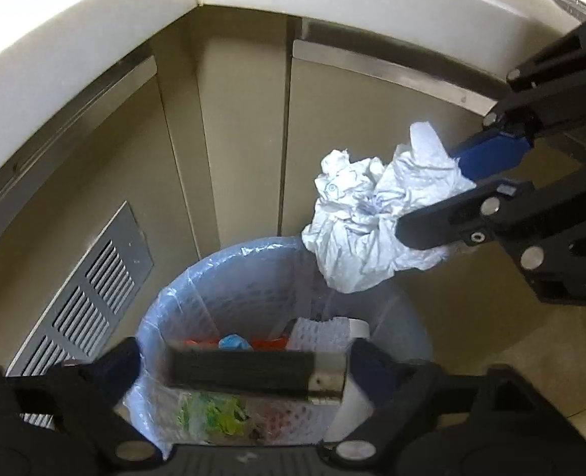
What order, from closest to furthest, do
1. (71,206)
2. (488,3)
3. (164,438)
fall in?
(488,3) → (71,206) → (164,438)

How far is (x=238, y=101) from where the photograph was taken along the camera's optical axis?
26.4cm

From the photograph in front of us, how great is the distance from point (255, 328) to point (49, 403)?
0.320 metres

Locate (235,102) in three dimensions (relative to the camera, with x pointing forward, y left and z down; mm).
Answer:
(266, 41, -102)

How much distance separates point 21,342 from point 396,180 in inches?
8.07

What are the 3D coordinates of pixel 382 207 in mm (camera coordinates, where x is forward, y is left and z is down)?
(148, -36, -12)

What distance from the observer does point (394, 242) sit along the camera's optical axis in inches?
5.79

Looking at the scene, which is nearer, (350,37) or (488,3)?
(488,3)

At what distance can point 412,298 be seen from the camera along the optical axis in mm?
359

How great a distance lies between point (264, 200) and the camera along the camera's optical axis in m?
0.345

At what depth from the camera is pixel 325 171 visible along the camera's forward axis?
0.159 m

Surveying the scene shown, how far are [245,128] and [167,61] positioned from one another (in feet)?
0.285

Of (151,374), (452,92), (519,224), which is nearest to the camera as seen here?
(519,224)

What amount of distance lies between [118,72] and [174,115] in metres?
0.074

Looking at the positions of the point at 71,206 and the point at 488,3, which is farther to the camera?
the point at 71,206

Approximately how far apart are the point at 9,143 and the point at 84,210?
0.288 feet

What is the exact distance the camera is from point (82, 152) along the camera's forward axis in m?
0.170

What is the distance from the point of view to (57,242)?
17.2 centimetres

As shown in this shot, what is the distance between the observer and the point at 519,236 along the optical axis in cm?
10.0

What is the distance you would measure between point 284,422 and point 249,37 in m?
0.277

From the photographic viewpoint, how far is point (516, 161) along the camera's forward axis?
0.417ft

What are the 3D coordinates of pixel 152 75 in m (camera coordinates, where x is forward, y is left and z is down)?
(0.201, 0.083, -0.100)

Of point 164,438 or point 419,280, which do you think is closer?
point 164,438
